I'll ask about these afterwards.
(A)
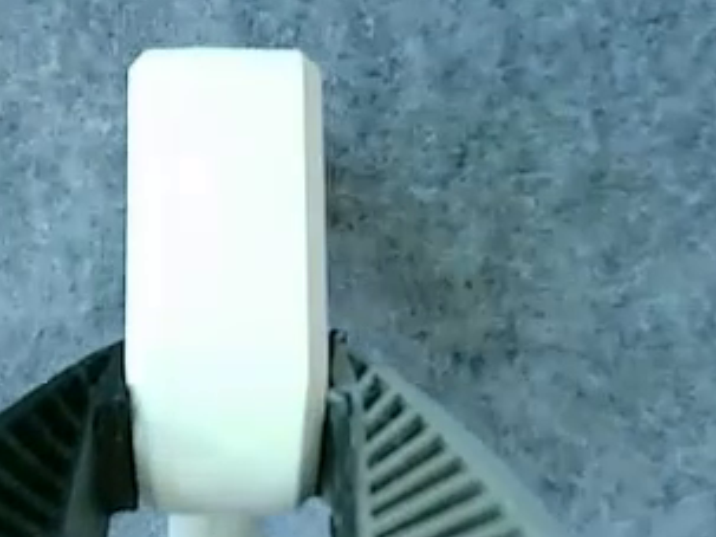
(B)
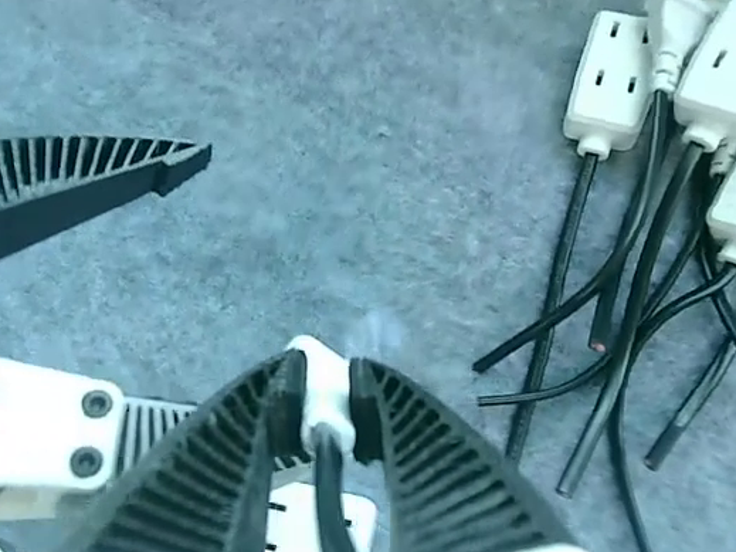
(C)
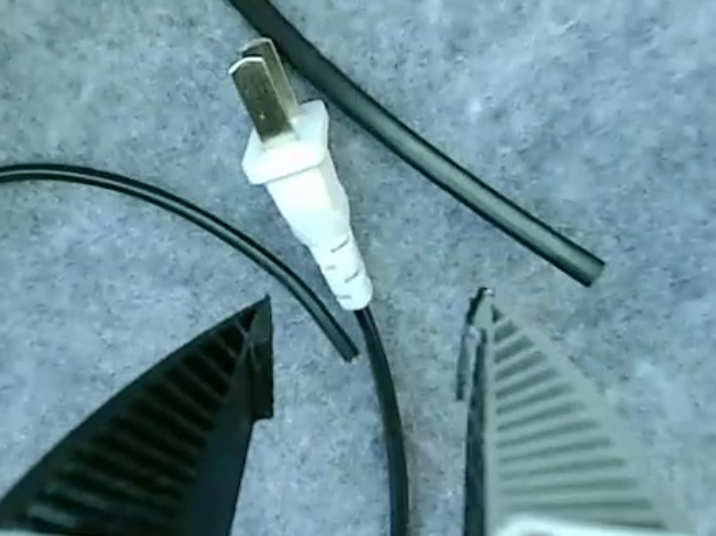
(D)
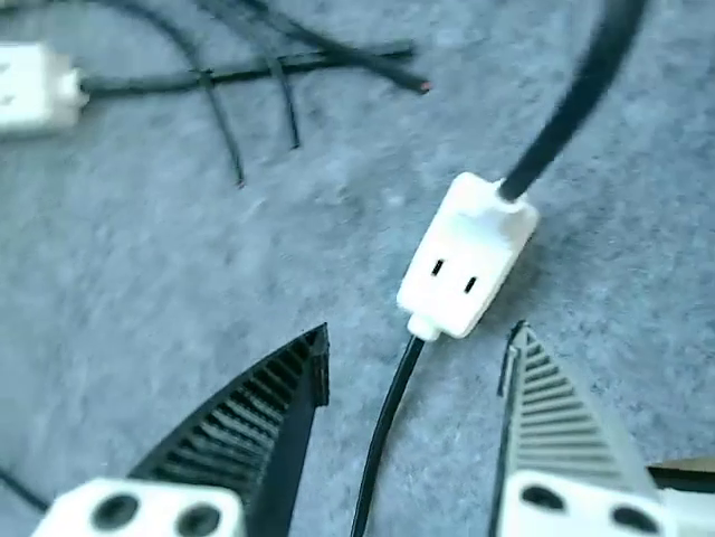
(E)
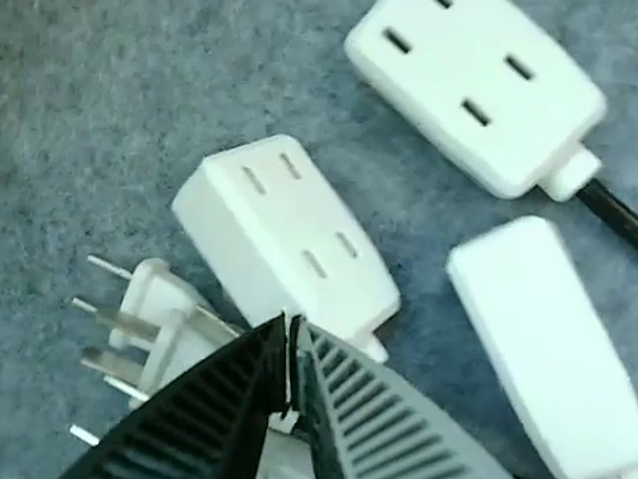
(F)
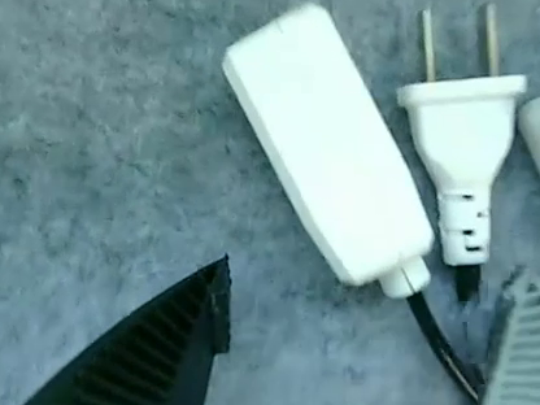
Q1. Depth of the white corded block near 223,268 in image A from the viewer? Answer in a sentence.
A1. The white corded block near 223,268 in image A appears at a camera distance of 12cm.

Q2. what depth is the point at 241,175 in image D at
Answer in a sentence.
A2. Looking through the camera, the point at 241,175 in image D is about 20cm away.

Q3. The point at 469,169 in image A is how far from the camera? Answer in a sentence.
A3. The camera's distance to the point at 469,169 in image A comes out to 14cm.

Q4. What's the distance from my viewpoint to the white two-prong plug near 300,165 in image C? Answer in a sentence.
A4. From where the picture was taken, the white two-prong plug near 300,165 in image C is about 12cm away.

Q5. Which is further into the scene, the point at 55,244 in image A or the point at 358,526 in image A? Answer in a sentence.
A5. Of the point at 55,244 in image A and the point at 358,526 in image A, the more distant from the viewpoint is the point at 55,244 in image A.

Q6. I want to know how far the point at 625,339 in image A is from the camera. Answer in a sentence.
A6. The camera depth at the point at 625,339 in image A is 15cm.

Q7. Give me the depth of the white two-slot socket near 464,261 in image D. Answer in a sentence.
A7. From where the picture was taken, the white two-slot socket near 464,261 in image D is about 16cm away.

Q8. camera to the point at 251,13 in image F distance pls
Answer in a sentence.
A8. The camera is separated from the point at 251,13 in image F by 13cm.

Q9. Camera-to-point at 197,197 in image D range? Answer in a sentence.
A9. The z-distance from the camera to the point at 197,197 in image D is 20cm.

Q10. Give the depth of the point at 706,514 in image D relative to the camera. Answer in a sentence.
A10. Looking through the camera, the point at 706,514 in image D is about 16cm away.

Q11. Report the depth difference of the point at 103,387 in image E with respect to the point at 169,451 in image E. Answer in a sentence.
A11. The point at 103,387 in image E is farther from the camera than the point at 169,451 in image E by 7cm.

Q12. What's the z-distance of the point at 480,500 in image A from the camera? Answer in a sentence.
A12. The estimated depth of the point at 480,500 in image A from the camera is 10cm.

